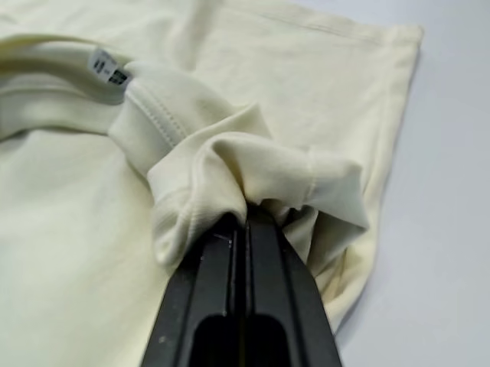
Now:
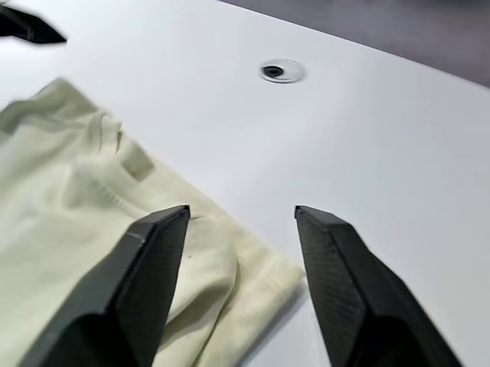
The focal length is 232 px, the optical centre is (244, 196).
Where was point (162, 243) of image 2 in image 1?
on the gripper
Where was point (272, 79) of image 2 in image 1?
out of view
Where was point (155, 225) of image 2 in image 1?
on the gripper
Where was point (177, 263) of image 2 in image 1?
on the gripper
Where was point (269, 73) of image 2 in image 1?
out of view
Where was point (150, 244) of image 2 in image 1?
on the gripper
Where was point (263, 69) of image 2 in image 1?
out of view
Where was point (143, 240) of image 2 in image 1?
on the gripper
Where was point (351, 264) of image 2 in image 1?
on the gripper
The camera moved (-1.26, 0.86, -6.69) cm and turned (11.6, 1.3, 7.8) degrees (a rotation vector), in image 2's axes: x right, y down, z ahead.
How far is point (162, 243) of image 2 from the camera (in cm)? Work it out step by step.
Same point in image 1: it moves with the camera, so can't triangulate
Depth ~ 7.2 cm
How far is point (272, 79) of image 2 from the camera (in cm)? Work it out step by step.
Same point in image 1: out of view, so can't triangulate
Depth ~ 28.1 cm
